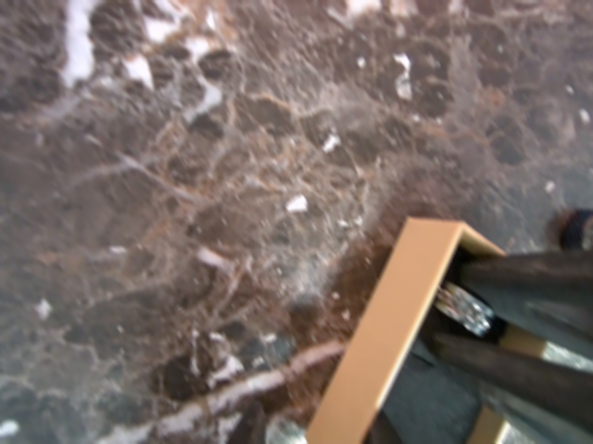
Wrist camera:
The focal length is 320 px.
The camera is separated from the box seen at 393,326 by 89 millimetres.
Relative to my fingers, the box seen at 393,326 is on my right.
